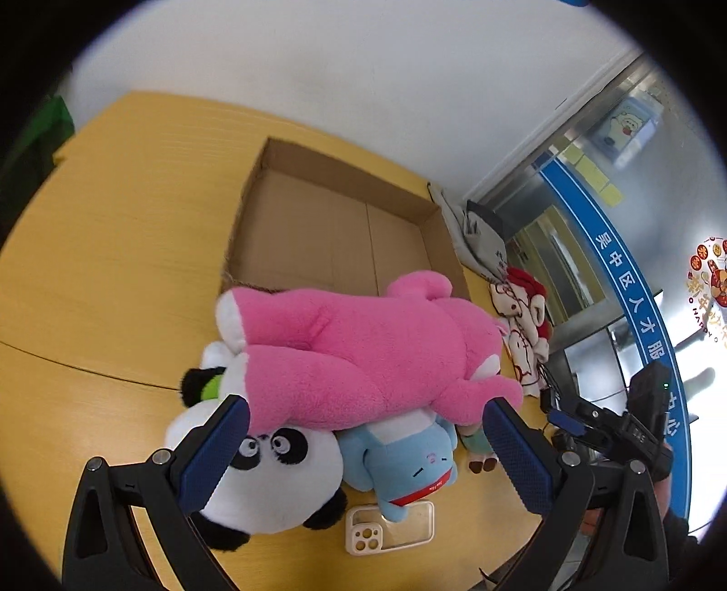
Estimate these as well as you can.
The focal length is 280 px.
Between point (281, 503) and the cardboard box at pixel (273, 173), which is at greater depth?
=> The cardboard box at pixel (273, 173)
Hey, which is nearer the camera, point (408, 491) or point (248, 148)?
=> Point (408, 491)
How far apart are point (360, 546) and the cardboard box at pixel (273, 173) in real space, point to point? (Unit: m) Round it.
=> 0.62 metres
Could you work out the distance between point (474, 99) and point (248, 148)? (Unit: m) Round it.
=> 0.62 metres
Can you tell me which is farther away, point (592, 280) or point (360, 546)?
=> Point (592, 280)
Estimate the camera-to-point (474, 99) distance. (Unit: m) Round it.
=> 0.58 metres
